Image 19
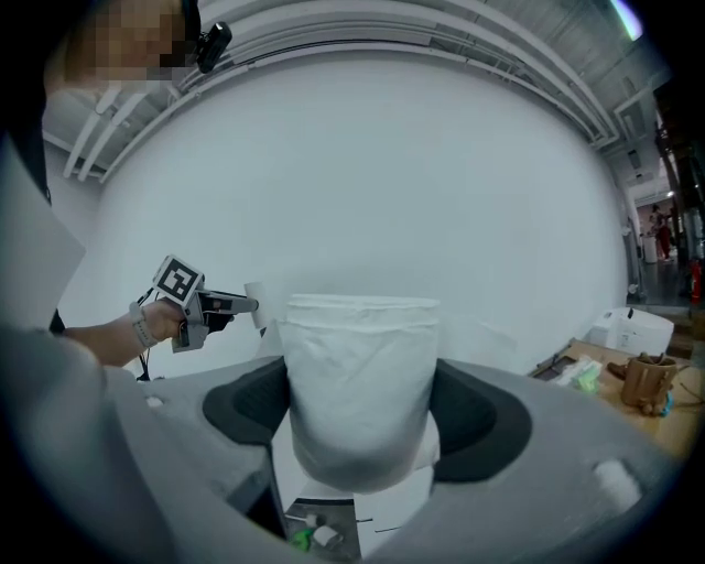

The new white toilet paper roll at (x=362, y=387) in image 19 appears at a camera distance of 6 cm.
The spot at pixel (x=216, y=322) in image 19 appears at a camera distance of 27 cm.
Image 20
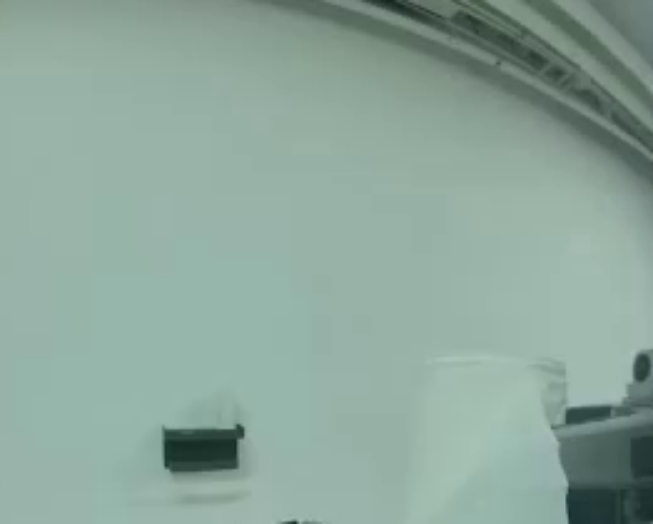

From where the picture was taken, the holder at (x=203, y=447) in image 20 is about 73 cm away.
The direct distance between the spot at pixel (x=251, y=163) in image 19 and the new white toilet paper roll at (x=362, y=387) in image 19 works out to 78 cm.
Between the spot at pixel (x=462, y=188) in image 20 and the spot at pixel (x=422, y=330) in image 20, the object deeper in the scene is the spot at pixel (x=462, y=188) in image 20.
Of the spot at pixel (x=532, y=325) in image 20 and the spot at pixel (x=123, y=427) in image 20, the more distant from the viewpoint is the spot at pixel (x=532, y=325) in image 20.
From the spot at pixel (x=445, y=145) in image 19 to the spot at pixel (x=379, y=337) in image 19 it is 83 cm.
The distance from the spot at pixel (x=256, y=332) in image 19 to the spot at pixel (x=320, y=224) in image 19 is 41 cm.
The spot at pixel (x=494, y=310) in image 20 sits 132 cm from the camera.
